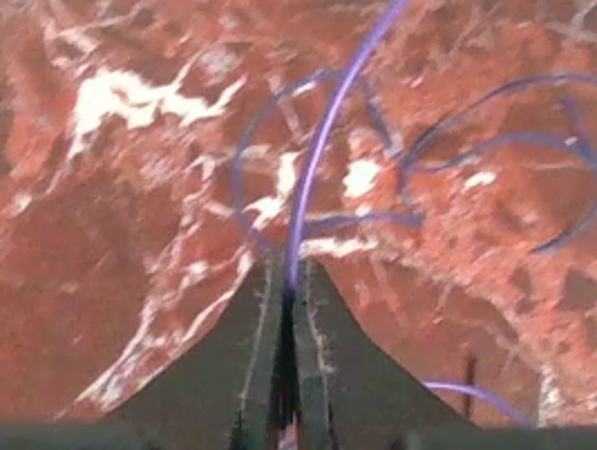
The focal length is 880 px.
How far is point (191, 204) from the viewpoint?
42.2 cm

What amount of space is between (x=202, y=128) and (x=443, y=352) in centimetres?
16.1

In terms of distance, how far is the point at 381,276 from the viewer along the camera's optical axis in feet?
1.426

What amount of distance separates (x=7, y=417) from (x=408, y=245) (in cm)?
20.4

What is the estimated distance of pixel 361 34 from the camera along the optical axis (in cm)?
46.8

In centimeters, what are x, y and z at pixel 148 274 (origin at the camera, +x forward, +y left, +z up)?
(40.9, 7.0, -2.2)

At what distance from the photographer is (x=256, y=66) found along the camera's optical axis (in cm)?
44.8

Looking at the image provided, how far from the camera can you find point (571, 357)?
0.447 meters

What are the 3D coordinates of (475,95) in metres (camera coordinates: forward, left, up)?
(0.474, -0.096, 0.071)

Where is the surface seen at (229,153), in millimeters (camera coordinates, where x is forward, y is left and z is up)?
(433, 34, 36)

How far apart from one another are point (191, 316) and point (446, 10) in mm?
223

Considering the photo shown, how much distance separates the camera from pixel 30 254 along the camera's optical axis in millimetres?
398

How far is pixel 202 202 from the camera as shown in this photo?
16.67 inches

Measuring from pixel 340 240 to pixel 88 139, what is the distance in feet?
0.434

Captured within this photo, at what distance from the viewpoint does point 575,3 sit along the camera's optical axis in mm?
506

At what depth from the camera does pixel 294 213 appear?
35.4 cm

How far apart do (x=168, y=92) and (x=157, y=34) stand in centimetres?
3.3
